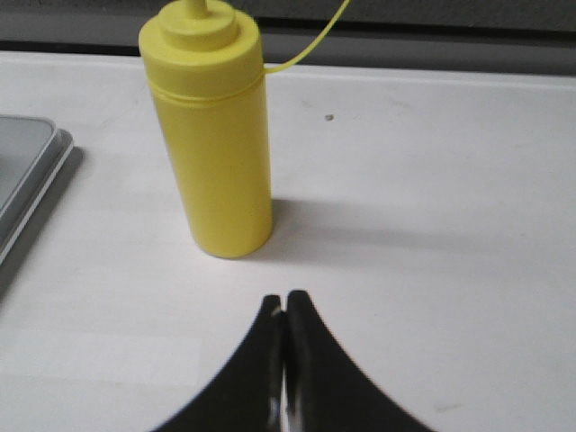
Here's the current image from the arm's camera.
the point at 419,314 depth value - 12 inches
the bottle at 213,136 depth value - 9 inches
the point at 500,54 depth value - 19 inches
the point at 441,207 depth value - 15 inches
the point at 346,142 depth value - 16 inches
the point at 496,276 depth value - 13 inches
